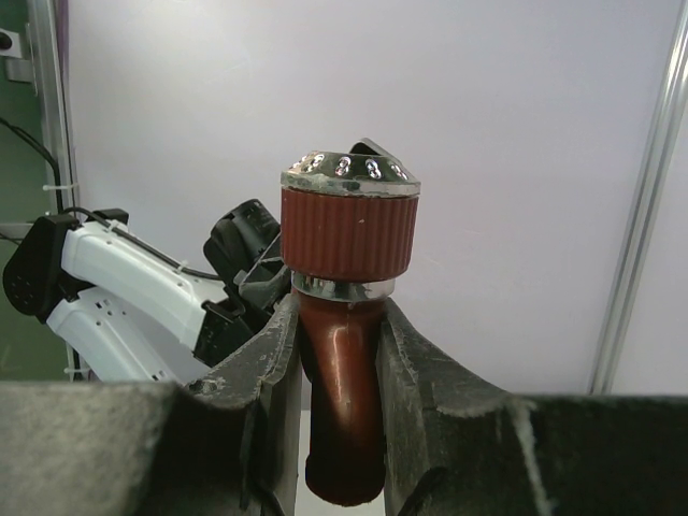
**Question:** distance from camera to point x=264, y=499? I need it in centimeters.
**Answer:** It's roughly 7.1 centimeters from the lens.

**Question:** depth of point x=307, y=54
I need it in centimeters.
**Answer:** It's 66.2 centimeters away.

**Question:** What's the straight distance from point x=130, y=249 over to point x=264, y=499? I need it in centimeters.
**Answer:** ~41.8 centimeters

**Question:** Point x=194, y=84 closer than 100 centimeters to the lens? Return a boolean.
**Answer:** True

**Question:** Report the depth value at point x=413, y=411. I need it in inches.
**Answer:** Estimated at 2.6 inches.

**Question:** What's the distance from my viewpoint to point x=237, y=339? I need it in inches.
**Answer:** Depth: 14.6 inches.

